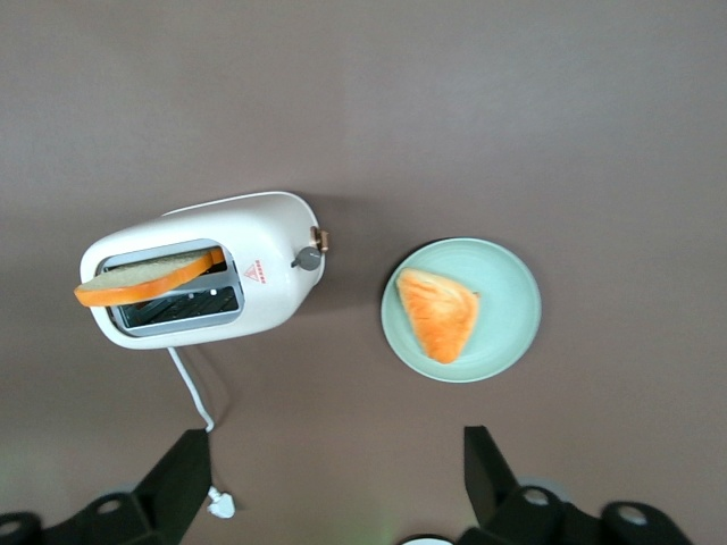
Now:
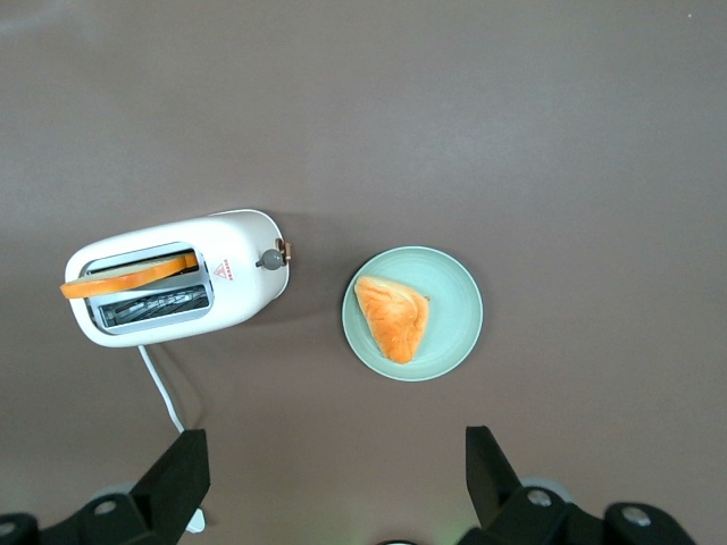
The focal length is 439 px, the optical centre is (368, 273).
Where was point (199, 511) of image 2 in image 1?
[227, 498]
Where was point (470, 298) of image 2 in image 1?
[526, 295]
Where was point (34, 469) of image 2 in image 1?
[63, 449]
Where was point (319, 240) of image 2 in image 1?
[358, 226]
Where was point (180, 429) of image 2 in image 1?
[207, 419]
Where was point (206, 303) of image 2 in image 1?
[235, 306]
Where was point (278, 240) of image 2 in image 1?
[314, 228]
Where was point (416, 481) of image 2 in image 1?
[453, 481]
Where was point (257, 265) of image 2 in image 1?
[292, 265]
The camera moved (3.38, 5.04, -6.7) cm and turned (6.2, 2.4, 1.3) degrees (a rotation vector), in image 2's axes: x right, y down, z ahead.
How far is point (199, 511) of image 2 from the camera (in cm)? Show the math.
Match in image 1: (227, 498)
Lens distortion: small
Without the rotation = (227, 498) rotated by (-6.2, -2.4, -1.3) degrees = (202, 570)
Parallax in y = 570 - 511 = 59 px
Pixels from centre = 570 - 273 = 297 px
Depth = (focal length * move down - pixels from centre * move ahead) / parallax = (439 * 5.04 - 297 * (-6.7)) / 59 = (2212.56 - (-1989.9)) / 59 = 4202.46 / 59 = 71.2 cm
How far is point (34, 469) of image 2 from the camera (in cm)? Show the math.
Match in image 1: (63, 449)
Lens distortion: small
Without the rotation = (63, 449) rotated by (-6.2, -2.4, -1.3) degrees = (22, 522)
Parallax in y = 522 - 469 = 53 px
Pixels from centre = 522 - 273 = 249 px
Depth = (focal length * move down - pixels from centre * move ahead) / parallax = (439 * 5.04 - 249 * (-6.7)) / 53 = (2212.56 - (-1668.3)) / 53 = 3880.86 / 53 = 73.2 cm
